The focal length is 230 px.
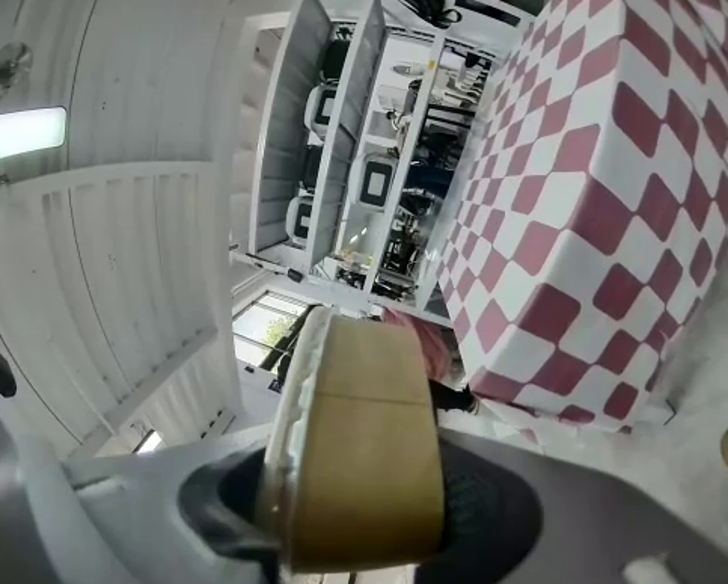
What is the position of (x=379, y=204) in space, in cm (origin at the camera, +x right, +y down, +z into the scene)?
(7.4, -42.7, 107.9)

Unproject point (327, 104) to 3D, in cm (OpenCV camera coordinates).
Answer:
(-16.9, -90.6, 93.2)

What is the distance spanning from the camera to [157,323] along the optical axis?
1.507 m

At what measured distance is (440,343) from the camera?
1.528m

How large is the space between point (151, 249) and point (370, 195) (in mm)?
1580

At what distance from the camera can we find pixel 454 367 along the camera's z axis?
4.819 ft

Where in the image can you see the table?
(615, 199)

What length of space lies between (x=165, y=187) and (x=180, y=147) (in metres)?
0.296

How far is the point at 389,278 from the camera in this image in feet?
5.176

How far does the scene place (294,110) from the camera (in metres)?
1.066

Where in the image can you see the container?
[357, 438]

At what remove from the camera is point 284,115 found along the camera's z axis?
3.285 ft

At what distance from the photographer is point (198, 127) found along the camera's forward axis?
1.198 m

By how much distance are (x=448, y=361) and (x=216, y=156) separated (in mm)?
2287

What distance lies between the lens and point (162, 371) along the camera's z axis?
5.186 ft
